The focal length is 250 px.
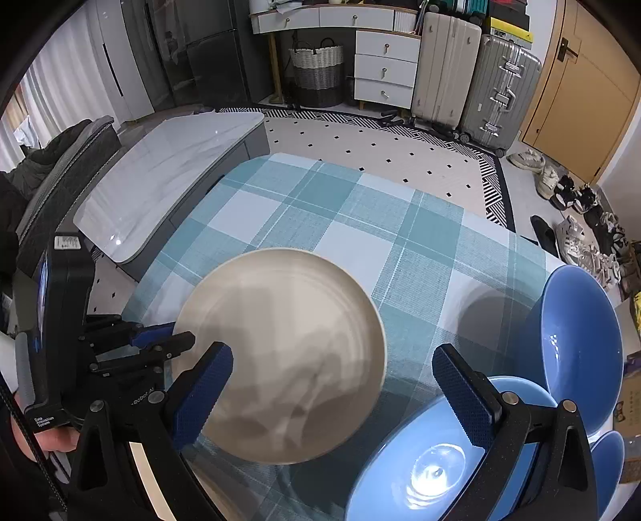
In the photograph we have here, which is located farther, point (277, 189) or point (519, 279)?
point (277, 189)

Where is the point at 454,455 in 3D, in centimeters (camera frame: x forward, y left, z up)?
(15.0, -10.4, -15.1)

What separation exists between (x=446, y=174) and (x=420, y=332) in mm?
1008

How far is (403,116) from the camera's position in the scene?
1171 millimetres

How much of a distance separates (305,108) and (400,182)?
2.975 feet

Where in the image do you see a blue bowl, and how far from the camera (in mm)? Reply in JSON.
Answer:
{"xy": [425, 461], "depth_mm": 150}

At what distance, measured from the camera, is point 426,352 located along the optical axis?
0.682 ft

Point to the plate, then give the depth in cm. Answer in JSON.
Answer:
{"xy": [289, 349], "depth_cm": 21.0}

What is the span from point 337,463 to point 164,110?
2.80m

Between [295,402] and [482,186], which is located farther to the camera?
[482,186]

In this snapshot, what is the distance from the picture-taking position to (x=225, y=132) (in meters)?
0.56

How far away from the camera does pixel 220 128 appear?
57.6cm

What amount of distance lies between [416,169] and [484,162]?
0.47 metres

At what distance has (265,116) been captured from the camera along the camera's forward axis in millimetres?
1264

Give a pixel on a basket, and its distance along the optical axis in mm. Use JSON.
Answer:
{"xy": [317, 68], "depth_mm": 1037}

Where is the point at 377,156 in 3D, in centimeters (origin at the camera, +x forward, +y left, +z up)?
(100.8, -20.6, 54.9)

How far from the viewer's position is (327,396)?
189 mm

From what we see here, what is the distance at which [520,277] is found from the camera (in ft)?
0.79

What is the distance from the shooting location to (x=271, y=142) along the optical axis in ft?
3.57

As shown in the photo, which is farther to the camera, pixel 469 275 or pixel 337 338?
pixel 469 275
